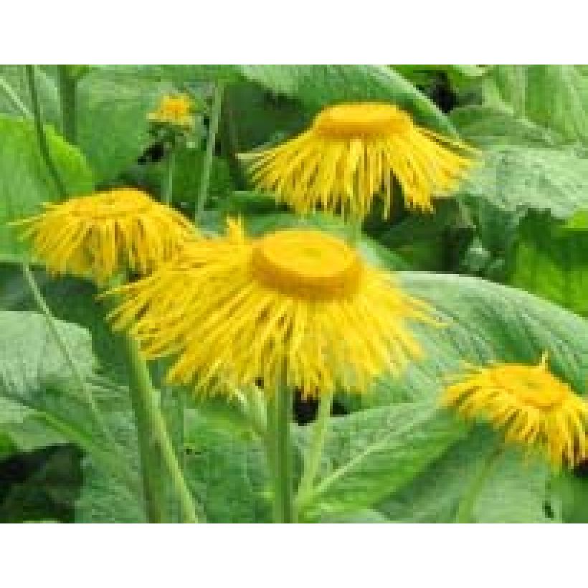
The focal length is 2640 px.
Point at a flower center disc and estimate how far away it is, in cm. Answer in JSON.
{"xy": [307, 264], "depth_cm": 75.1}
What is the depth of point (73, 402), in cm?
95.0
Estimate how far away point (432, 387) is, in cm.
96.2
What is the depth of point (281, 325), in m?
0.733
